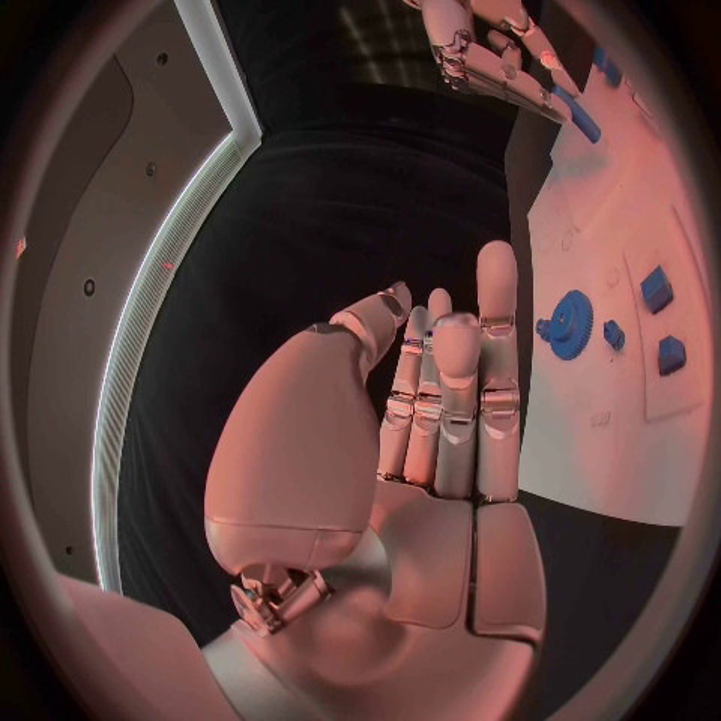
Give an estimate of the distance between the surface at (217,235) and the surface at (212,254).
151 millimetres

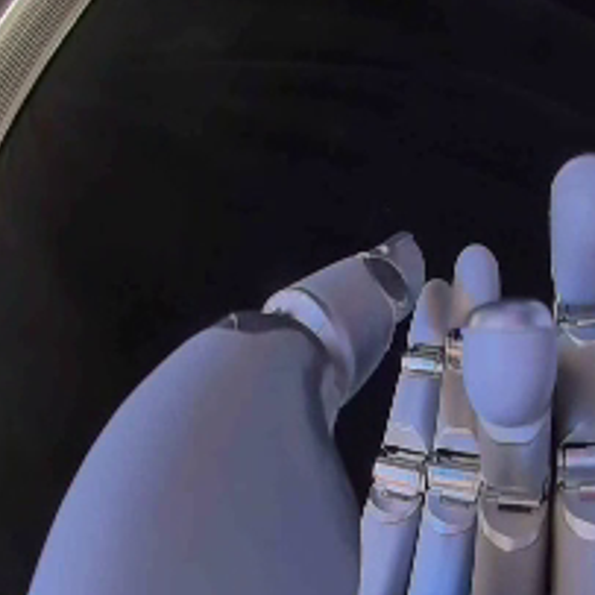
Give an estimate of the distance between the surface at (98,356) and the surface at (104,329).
44 millimetres

